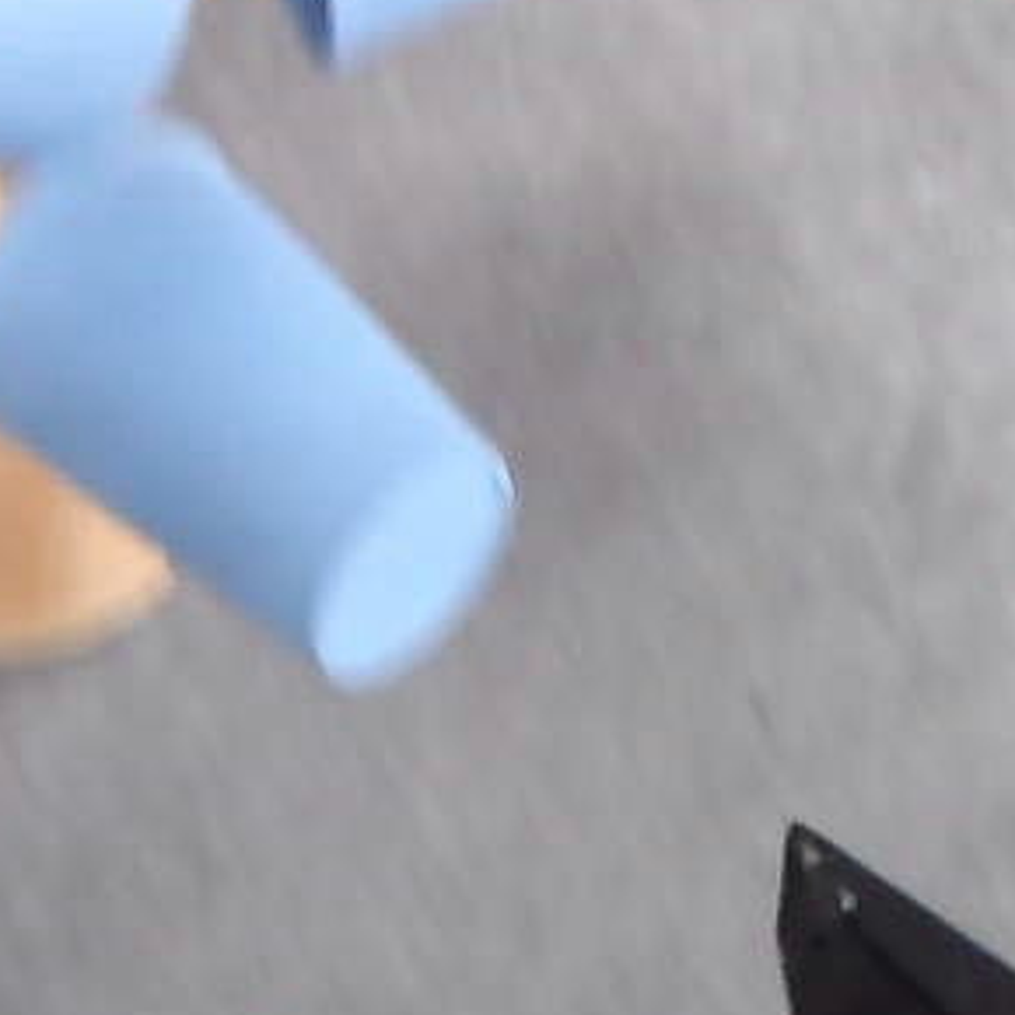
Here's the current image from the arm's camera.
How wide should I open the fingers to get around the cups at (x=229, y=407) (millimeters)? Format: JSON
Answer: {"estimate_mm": 68}
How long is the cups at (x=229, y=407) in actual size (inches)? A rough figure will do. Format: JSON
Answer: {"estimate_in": 5}
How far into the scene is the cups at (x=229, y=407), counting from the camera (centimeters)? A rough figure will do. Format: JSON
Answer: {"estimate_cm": 31}
